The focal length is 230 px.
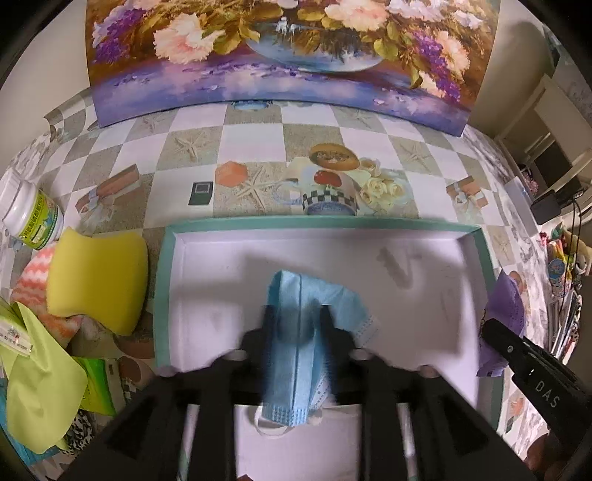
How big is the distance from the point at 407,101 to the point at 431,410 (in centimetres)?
35.6

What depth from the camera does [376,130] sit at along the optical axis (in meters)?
0.245

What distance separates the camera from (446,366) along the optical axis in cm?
15.7

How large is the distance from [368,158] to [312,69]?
0.449ft

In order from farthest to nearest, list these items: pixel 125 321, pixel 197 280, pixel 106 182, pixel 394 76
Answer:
pixel 394 76, pixel 106 182, pixel 197 280, pixel 125 321

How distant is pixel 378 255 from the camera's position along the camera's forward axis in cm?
18.4

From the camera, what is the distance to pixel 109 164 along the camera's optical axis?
0.185 metres

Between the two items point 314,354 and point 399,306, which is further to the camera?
point 399,306

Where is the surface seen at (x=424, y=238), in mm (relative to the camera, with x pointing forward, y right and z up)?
(196, 127, 15)

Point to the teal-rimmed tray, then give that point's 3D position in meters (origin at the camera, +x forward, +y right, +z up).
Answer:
(163, 281), at (0.132, -0.087, -0.018)

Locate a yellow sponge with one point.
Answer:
[94, 276]

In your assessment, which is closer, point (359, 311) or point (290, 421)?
point (290, 421)

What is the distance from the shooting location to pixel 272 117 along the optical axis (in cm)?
22.9

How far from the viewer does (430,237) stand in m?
0.197

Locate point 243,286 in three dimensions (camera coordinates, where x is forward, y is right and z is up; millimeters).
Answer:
(160, -37, -24)

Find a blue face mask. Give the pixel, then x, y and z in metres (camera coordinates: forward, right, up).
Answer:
[296, 333], at (0.117, 0.001, -0.043)

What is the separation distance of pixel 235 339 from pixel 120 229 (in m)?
0.146

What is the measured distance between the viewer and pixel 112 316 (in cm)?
11.2

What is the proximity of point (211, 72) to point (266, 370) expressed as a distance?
0.990 feet

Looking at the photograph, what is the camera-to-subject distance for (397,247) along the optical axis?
0.189m
